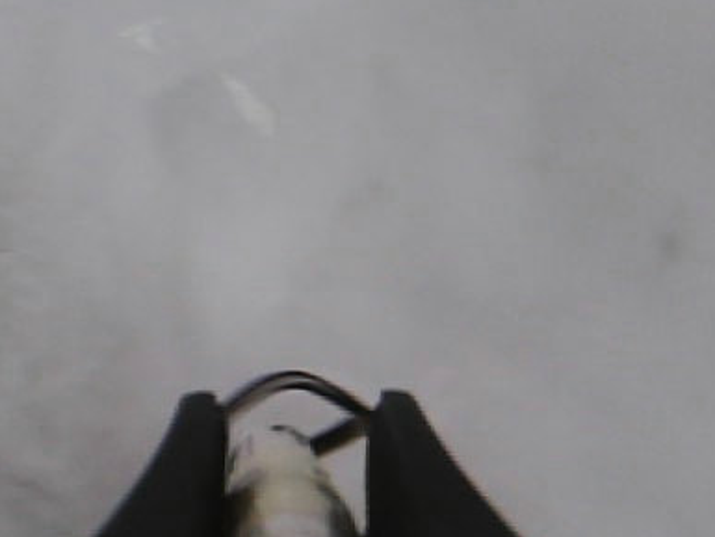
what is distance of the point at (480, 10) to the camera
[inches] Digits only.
7.9
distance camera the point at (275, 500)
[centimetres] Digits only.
9.2
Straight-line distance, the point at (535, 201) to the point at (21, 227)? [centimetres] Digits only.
14.0
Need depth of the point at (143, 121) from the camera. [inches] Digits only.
9.1
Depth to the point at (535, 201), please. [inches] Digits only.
7.8
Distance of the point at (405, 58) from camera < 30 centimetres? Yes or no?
Yes.
